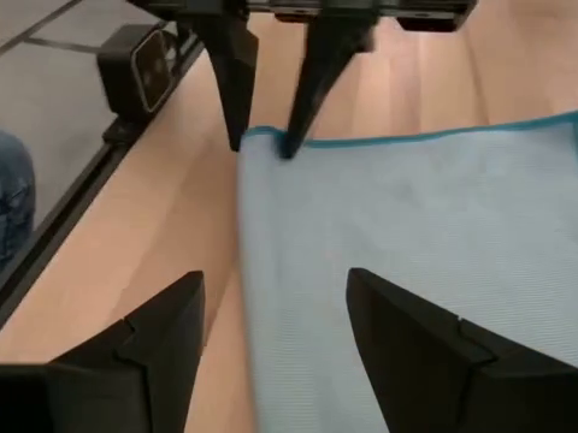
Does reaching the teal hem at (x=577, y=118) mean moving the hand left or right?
Right

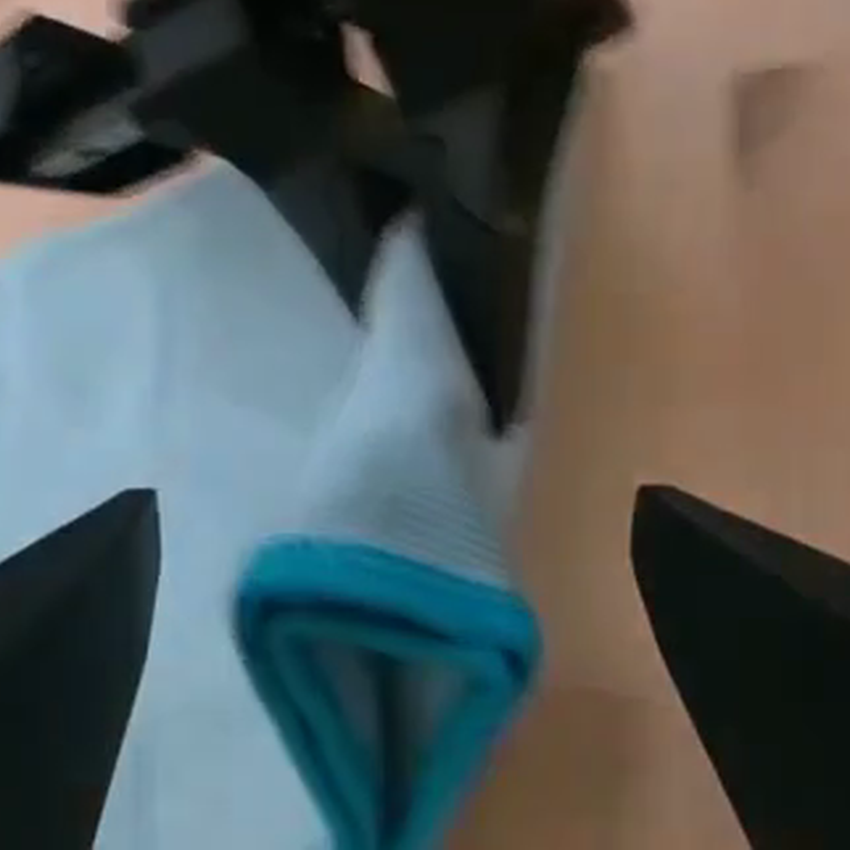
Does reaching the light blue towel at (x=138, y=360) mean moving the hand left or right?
Left

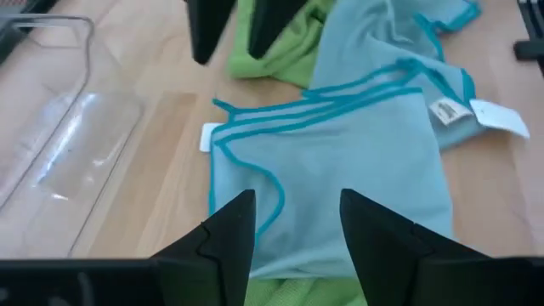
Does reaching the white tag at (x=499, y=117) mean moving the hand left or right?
Right

